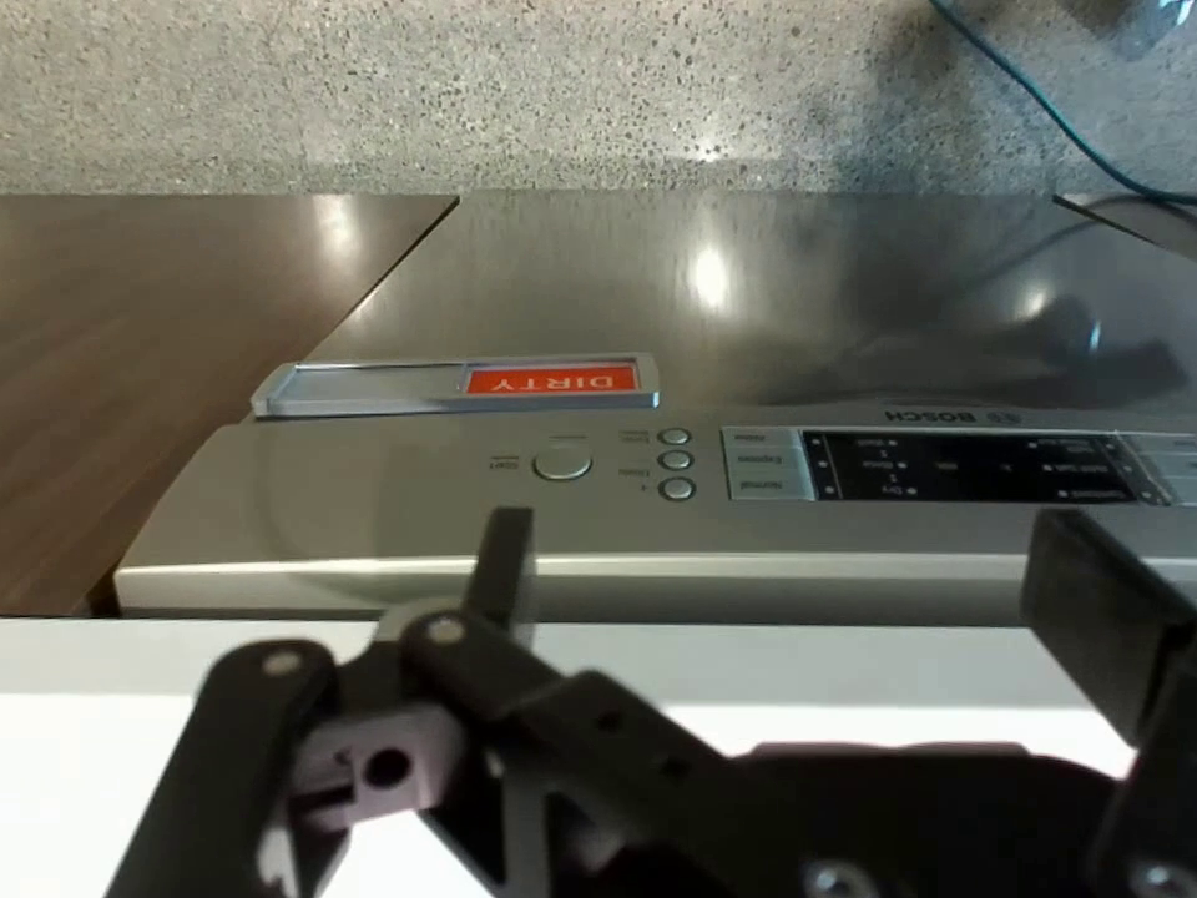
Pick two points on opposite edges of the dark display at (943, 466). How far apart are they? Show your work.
Physical size ≈ 11.6 cm
Edge pixels: (809, 464), (1138, 470)
Size in the image = √((1138 - 809)² + (470 - 464)²) = 329 px
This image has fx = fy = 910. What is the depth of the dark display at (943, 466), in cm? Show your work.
Distance from the camera = focal length × physical size / size in the image = 910 × 11.6 / 329 = 32.1 cm
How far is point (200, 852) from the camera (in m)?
0.080
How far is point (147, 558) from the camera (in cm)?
29.4
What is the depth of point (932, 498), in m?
0.314
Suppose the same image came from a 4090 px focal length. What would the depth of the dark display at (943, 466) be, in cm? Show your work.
Distance from the camera = focal length × physical size / size in the image = 4090 × 11.6 / 329 = 144.2 cm
